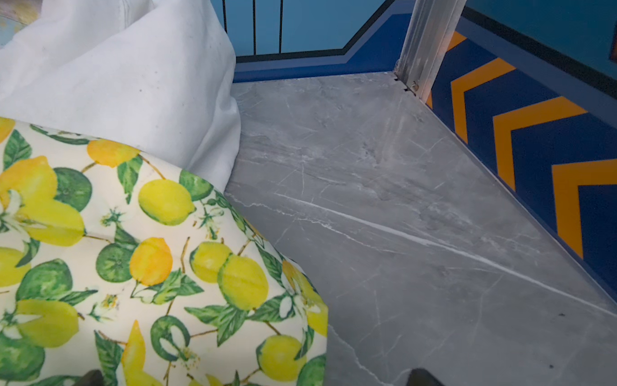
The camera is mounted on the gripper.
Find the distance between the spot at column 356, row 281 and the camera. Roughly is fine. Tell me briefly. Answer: About 21 cm.
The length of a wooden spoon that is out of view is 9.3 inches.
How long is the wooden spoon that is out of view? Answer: 9.3 inches
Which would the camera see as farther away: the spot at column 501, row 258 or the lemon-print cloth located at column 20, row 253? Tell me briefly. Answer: The spot at column 501, row 258, it's more distant.
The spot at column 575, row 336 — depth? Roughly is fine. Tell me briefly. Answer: It's about 21 cm away.
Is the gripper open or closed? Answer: It looks open.
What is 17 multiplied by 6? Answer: 102
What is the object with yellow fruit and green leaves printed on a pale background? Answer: It is a piece of fabric with a lemon print.
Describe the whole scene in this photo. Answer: A patterned fabric and a plain white one lie on a grey marble-look surface. Behind them are blue panels, and the one on the right has orange chevrons.
